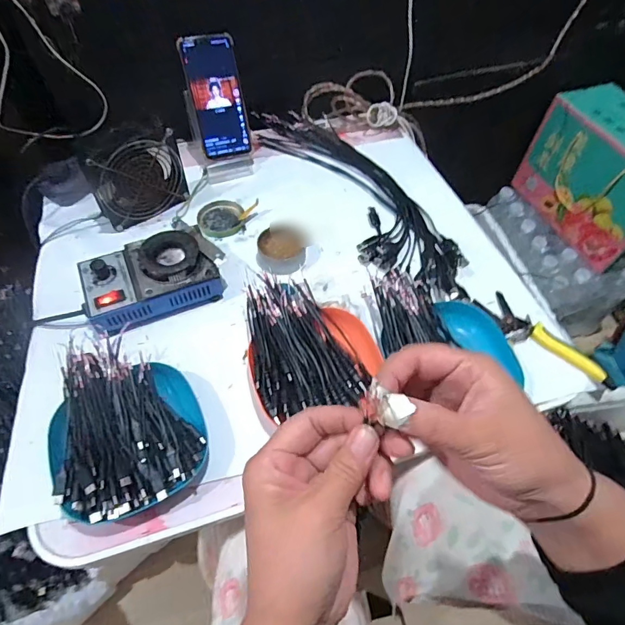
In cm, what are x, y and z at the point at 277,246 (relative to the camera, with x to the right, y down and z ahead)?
(-4.6, -8.8, 57.2)

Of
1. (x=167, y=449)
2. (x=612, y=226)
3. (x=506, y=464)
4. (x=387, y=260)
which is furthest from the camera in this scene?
(x=612, y=226)

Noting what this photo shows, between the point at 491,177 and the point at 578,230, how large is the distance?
24.8 cm

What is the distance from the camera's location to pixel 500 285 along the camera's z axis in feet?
1.837

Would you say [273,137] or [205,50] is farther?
[273,137]

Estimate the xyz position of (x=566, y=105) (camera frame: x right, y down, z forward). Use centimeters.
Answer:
(52.1, -42.4, 88.3)

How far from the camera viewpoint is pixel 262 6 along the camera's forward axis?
2.285 feet

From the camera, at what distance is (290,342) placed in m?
0.457

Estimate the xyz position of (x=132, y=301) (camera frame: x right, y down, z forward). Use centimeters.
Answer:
(-20.1, -1.2, 48.2)

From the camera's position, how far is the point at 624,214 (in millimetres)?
853

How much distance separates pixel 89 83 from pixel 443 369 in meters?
0.623

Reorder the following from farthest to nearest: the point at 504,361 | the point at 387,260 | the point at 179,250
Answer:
the point at 387,260
the point at 179,250
the point at 504,361

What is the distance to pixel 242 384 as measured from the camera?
478mm

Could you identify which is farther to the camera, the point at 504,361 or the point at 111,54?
the point at 111,54

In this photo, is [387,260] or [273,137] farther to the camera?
[273,137]

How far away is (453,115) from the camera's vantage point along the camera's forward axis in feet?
3.416

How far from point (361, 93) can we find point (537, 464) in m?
0.693

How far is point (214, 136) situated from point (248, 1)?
9.35 inches

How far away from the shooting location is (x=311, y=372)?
0.446 meters

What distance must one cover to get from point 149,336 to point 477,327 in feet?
1.241

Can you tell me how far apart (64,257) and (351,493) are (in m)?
0.517

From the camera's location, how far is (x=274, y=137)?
28.15 inches

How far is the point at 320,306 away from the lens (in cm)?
50.9
